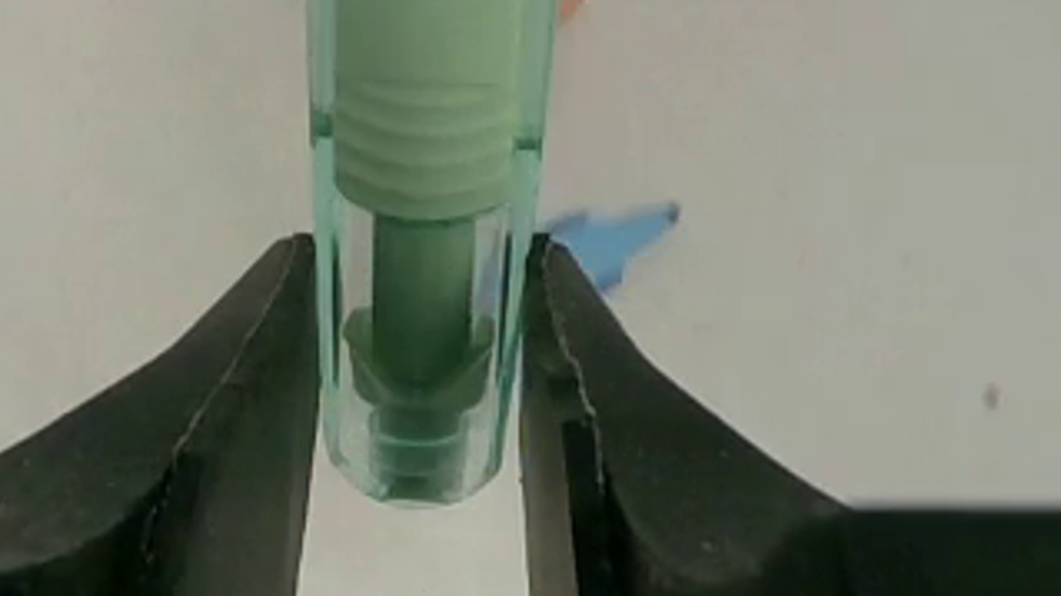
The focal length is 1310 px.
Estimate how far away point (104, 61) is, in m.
0.390
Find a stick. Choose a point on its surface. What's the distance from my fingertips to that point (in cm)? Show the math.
Where the fingertips would meet: at (421, 275), depth ~ 14.9 cm
Stick: at (427, 78), depth ~ 13.2 cm
Forward = object depth - fingertip depth = 13.2 - 14.9 = -1.7 cm
Right of the fingertips ~ 0.1 cm
Down from the fingertips ~ -2.2 cm
Total distance = sqrt(forward**2 + right**2 + down**2) = sqrt((-1.7)**2 + 0.1**2 + (-2.2)**2) = 2.8 cm
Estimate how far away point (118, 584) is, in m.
0.062
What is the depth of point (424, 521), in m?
0.365
